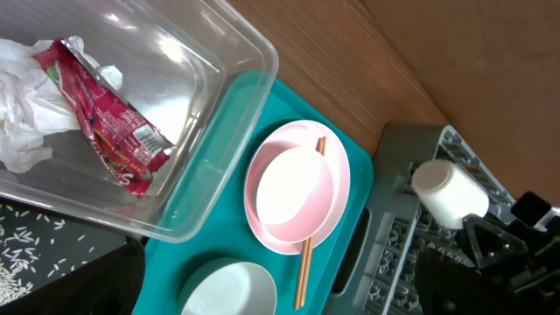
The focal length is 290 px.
What left-right shift would put the TCP in line with the napkin at (21,104)?
[A] left by 193mm [B] right by 193mm
A
To center the gripper's aim on the napkin at (21,104), which vertical direction in the camera picture?
[A] up [B] down
A
What's the distance from the claw tips to the red wrapper at (110,127)?
[A] 152mm [B] 219mm
B
Forward gap along the tool axis between gripper tips and the napkin at (21,104)?
[A] 228mm [B] 47mm [C] 80mm [D] 135mm
D
